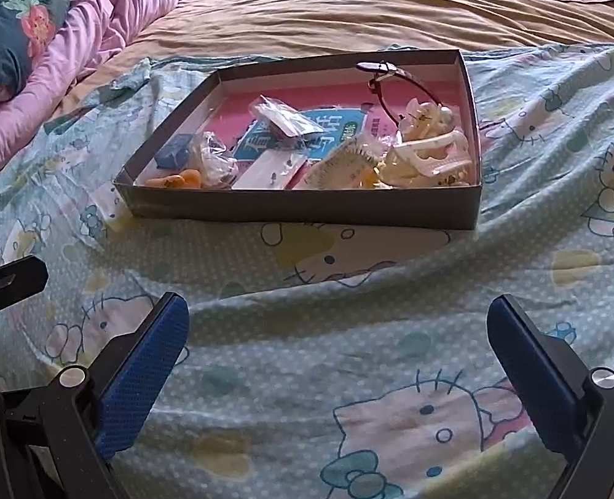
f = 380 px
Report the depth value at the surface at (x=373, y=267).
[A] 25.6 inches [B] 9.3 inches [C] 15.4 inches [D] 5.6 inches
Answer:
[B]
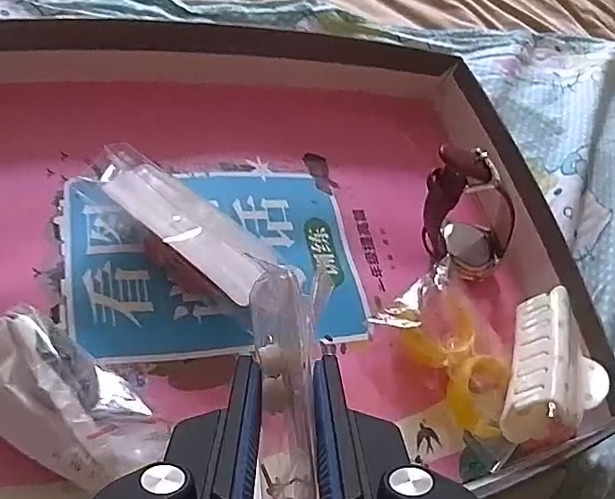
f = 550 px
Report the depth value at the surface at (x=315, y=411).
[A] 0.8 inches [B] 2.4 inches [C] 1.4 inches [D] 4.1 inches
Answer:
[D]
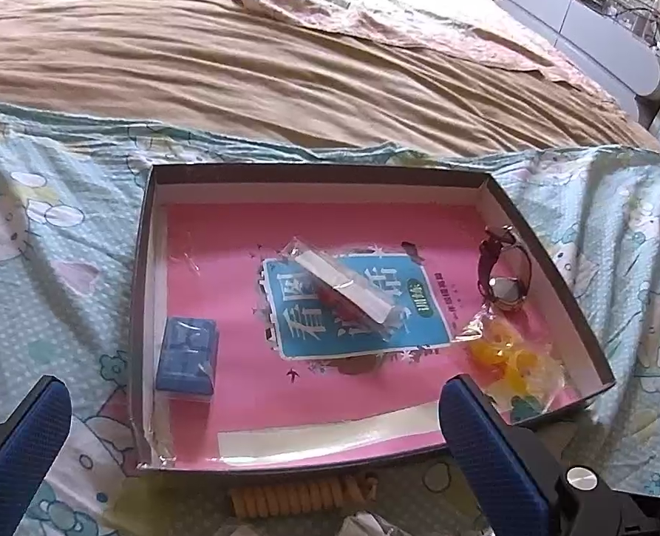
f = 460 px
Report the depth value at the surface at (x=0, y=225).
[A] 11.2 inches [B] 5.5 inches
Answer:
[A]
